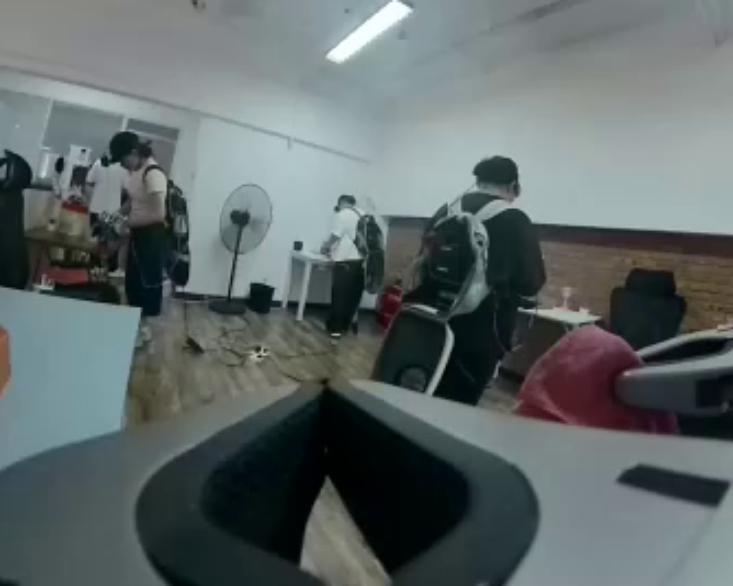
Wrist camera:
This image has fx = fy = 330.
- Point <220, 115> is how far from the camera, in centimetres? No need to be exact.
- 309 centimetres
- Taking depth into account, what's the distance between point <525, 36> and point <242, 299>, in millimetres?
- 4144 millimetres
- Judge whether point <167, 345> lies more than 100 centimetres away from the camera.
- yep
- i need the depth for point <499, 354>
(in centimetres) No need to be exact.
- 145 centimetres
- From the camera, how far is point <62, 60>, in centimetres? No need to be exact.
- 197 centimetres
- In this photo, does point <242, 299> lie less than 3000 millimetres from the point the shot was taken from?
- nope
